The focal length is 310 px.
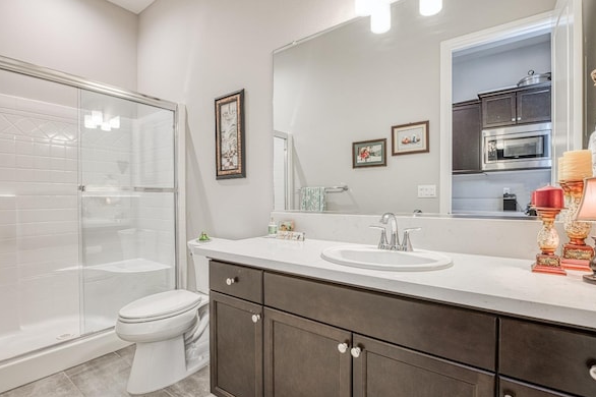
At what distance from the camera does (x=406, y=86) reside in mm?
1475

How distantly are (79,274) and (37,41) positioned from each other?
1.84m

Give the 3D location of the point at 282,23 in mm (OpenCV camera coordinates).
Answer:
(-99, -1096, 1949)

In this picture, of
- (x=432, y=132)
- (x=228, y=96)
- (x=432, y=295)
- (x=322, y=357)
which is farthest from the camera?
(x=228, y=96)

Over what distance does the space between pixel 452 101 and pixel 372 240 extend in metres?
0.73

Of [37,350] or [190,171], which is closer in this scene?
[37,350]

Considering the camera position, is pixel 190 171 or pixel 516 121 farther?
pixel 190 171

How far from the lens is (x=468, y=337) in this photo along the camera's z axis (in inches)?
31.9

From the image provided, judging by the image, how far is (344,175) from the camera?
1.68 meters

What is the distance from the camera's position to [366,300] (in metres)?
0.99

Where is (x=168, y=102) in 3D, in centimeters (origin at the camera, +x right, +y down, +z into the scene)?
(-105, -78, 251)

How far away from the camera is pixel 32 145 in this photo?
242cm

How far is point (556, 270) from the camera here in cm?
95

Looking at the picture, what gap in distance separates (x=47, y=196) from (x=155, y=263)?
3.21ft

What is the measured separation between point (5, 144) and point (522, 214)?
3.26 m

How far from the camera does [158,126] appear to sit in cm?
255

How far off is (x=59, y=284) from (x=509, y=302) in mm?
2981

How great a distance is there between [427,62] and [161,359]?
2101mm

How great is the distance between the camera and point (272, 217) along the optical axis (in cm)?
197

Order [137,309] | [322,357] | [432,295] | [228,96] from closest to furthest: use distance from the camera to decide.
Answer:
1. [432,295]
2. [322,357]
3. [137,309]
4. [228,96]

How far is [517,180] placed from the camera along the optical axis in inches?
48.0

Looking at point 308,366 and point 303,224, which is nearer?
point 308,366

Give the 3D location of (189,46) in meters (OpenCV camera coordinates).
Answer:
(-0.88, -1.23, 2.52)
